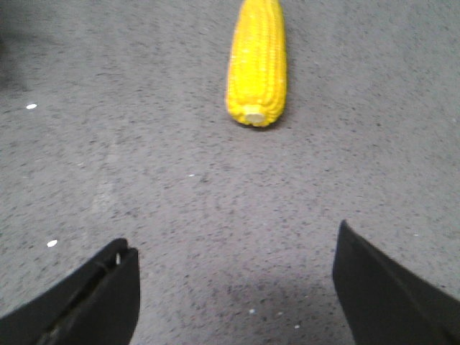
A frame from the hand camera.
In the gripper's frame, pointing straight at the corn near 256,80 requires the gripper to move up.
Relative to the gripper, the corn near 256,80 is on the right.
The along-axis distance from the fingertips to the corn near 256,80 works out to 19.9 cm.
